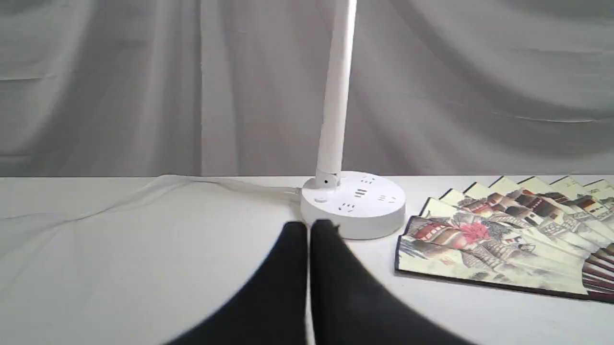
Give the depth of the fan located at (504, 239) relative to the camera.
0.54 metres
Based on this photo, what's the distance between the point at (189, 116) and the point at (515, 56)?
1.14 metres
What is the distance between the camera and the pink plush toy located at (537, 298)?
I'd need a view that shows the pink plush toy, and this one doesn't.
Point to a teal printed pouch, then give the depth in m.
I don't see the teal printed pouch anywhere in the frame.
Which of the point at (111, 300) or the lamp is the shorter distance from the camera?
The point at (111, 300)
